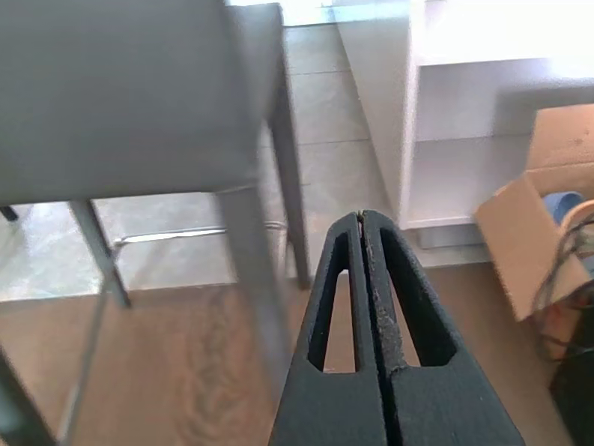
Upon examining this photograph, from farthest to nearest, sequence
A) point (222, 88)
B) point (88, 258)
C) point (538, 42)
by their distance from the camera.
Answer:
1. point (88, 258)
2. point (538, 42)
3. point (222, 88)

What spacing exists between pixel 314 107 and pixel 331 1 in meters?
0.975

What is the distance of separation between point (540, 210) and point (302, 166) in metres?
0.748

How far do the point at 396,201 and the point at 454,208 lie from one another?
0.129 m

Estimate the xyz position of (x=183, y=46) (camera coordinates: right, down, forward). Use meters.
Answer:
(-0.076, -0.117, 0.331)

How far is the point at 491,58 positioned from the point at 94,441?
3.003 ft

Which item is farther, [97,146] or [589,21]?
[589,21]

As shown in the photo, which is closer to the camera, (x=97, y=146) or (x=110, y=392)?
(x=97, y=146)

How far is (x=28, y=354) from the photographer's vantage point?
970 millimetres

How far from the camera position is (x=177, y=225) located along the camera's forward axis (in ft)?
4.127

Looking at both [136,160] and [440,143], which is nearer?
[136,160]

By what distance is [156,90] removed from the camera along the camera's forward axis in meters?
0.349

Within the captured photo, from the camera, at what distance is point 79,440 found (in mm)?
814

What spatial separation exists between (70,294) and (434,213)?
32.18 inches

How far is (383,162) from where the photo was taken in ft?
3.828

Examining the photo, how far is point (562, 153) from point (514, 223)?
0.177 meters

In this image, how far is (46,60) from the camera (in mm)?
336

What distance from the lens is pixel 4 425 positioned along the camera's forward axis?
0.583 m

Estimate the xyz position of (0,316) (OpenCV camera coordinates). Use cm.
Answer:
(-63.5, 20.2, 105.7)

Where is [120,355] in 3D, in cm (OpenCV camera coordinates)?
(-34.1, 25.8, 94.3)

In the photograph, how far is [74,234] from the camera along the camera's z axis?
1269 millimetres

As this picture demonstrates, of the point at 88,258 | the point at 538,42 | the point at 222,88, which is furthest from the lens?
the point at 88,258

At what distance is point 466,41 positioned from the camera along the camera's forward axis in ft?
2.680
